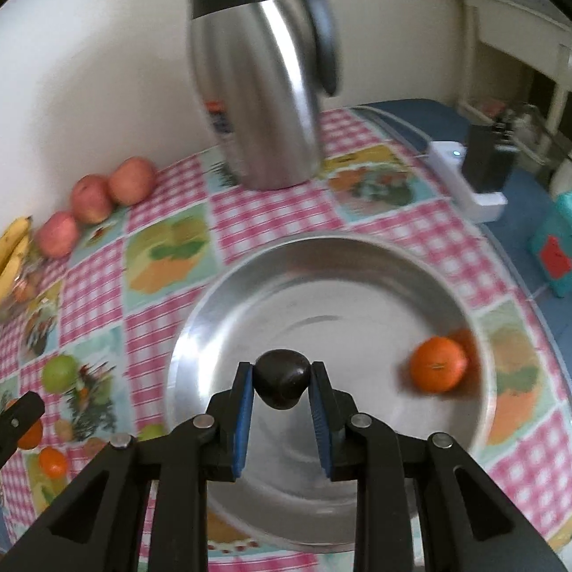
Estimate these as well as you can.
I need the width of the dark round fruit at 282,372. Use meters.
About 0.024 meters.
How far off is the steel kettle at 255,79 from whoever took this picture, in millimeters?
About 181 millimeters.
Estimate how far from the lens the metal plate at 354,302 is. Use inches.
About 8.4 inches.
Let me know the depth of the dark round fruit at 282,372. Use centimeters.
About 11.1 centimeters.
